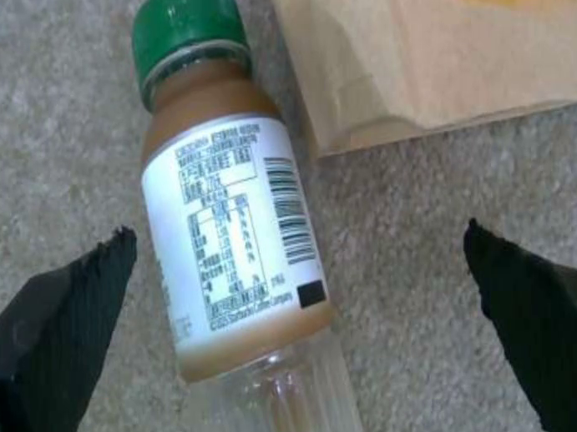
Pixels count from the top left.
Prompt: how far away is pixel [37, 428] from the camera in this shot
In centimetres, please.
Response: 7.3

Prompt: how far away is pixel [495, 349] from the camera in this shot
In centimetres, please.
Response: 15.5

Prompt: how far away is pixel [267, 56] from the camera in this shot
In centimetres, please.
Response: 17.1

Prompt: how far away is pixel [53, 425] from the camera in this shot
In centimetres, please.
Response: 7.8

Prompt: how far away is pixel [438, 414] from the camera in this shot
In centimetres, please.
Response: 15.4

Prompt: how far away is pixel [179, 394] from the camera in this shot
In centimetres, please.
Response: 15.8

